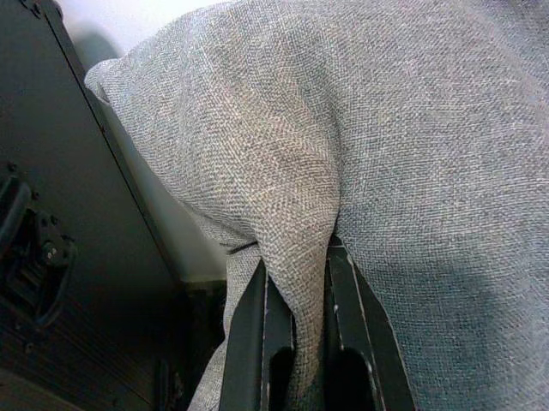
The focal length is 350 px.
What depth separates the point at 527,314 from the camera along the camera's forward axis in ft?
0.29

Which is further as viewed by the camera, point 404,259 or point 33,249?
point 33,249

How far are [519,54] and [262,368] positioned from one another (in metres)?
0.12

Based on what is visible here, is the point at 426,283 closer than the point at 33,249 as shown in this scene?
Yes

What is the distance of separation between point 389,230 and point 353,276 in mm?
24

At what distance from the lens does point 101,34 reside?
37.2cm

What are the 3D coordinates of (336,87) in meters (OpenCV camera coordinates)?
(0.018, -0.035, 0.105)

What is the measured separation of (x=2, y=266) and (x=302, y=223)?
268 millimetres

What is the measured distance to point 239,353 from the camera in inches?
2.59

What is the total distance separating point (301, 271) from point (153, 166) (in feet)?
0.22

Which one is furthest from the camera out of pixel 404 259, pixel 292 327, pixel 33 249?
pixel 33 249

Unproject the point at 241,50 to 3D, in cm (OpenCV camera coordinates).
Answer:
(-1.1, -4.7, 10.7)

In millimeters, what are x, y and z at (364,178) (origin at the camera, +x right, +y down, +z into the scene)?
(25, -8, 100)

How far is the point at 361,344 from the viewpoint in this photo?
66mm

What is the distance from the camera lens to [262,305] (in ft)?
0.24

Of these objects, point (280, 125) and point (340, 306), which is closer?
point (340, 306)

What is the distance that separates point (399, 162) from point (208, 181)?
0.171 ft

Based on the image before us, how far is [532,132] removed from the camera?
0.303 feet

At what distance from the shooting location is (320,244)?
0.08m

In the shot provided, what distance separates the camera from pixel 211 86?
0.329ft

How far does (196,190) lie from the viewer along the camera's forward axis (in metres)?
0.10

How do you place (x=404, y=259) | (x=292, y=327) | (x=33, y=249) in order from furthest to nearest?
(x=33, y=249)
(x=404, y=259)
(x=292, y=327)

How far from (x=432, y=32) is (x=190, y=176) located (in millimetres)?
83
